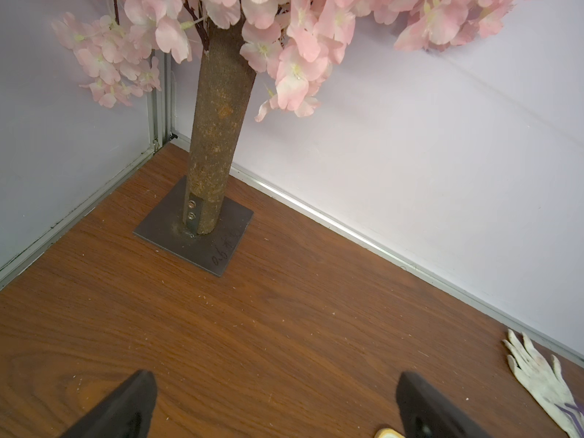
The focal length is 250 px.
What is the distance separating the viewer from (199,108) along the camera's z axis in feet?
0.83

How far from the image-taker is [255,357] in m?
0.31

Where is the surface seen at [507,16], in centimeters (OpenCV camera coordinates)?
(24.2, -21.4, 31.1)

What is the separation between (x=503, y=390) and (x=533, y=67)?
47.9 centimetres

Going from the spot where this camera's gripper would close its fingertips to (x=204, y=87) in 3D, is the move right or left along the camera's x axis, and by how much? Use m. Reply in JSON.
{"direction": "left", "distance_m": 0.077}

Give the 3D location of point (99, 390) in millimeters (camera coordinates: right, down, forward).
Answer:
(-202, 168, 232)

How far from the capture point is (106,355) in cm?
25.2

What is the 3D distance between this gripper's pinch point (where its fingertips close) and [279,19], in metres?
0.21

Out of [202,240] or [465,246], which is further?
[465,246]

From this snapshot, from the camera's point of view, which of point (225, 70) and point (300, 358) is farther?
point (300, 358)

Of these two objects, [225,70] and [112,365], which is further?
[112,365]

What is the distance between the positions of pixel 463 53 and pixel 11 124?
53.8cm

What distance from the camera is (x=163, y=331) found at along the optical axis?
28.7cm

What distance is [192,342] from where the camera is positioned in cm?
29.3

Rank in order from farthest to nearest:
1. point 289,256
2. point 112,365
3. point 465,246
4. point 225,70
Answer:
1. point 465,246
2. point 289,256
3. point 112,365
4. point 225,70

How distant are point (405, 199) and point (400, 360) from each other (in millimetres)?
265

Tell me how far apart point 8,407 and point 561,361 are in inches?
37.13

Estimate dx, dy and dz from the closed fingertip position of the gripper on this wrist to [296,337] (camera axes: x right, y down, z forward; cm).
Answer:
(1.2, 10.7, 26.0)

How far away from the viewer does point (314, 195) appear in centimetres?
52.9

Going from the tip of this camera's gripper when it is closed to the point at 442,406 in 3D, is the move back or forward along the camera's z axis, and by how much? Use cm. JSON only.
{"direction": "back", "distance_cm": 1.8}

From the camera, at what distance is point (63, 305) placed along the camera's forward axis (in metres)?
0.26

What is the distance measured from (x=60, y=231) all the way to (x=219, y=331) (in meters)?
0.29

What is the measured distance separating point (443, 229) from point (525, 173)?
14.4 centimetres

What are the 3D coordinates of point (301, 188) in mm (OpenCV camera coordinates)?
(18, -57, 524)

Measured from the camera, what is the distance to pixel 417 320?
464 mm

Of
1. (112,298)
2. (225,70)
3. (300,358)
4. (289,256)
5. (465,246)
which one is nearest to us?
(225,70)

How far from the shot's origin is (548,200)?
421 millimetres
